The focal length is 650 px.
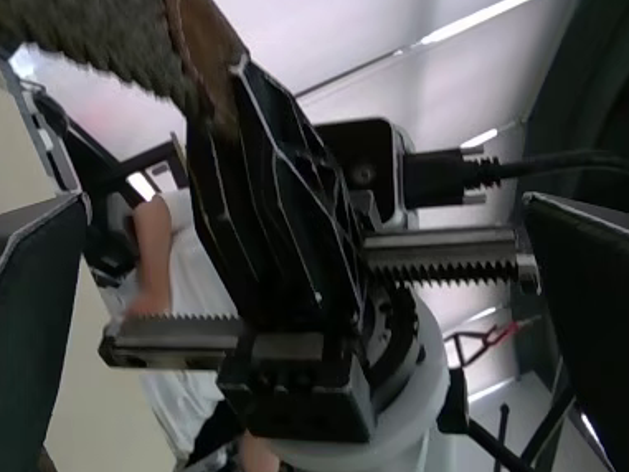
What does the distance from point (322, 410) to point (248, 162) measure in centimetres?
6.3

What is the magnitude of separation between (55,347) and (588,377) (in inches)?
2.85

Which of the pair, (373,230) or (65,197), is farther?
(373,230)

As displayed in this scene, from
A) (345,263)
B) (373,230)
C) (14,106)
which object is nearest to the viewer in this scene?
(345,263)

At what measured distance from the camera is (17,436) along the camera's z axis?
0.241 ft

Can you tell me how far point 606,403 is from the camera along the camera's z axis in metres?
0.088

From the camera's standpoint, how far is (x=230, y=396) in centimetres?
15.6

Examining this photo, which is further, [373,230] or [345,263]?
[373,230]

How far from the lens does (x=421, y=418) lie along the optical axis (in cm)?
18.6

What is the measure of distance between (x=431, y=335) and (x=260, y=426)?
0.191 feet

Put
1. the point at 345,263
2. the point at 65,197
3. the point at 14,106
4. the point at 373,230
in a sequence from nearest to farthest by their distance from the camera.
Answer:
the point at 65,197 < the point at 345,263 < the point at 373,230 < the point at 14,106

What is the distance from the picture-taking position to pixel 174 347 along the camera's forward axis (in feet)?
0.573

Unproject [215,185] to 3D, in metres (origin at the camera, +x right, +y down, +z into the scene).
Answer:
(-0.020, -0.010, 0.127)

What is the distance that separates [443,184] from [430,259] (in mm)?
46

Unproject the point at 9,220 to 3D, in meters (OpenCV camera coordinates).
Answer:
(-0.040, -0.002, 0.083)

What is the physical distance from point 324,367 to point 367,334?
0.89 inches

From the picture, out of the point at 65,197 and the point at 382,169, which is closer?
the point at 65,197

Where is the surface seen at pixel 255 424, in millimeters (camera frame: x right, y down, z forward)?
(-15, 46, 162)

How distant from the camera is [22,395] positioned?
0.246ft

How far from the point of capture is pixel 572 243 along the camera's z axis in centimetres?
9.5

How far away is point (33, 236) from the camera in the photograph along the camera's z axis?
7.9cm

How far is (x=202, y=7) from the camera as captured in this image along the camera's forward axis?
10.7cm

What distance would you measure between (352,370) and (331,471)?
57mm
